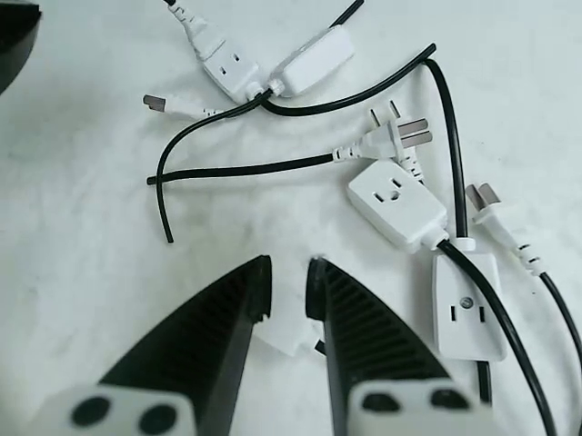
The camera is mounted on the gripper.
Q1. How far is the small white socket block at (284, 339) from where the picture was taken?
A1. Depth: 21.0 cm.

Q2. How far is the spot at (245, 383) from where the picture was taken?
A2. Depth: 22.0 cm.

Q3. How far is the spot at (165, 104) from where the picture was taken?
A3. Depth: 27.4 cm.

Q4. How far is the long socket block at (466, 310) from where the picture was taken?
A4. Depth: 18.8 cm.

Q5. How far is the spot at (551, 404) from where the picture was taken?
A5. Depth: 18.5 cm.

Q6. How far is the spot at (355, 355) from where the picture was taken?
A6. Depth: 9.1 cm.

